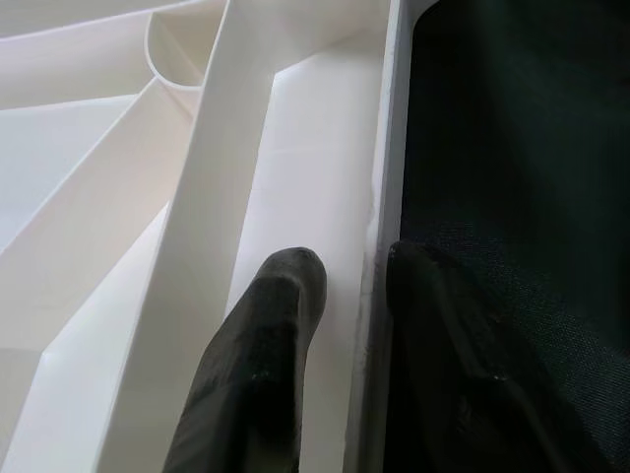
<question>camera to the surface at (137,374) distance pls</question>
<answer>8.2 centimetres</answer>
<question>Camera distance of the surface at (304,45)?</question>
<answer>13.9 centimetres</answer>
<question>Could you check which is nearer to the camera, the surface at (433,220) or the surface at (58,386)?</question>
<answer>the surface at (433,220)</answer>
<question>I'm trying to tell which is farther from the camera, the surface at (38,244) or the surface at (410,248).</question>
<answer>the surface at (38,244)</answer>
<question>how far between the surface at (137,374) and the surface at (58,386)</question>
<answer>7.2 centimetres</answer>
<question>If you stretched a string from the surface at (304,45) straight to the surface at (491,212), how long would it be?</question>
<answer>8.9 centimetres</answer>
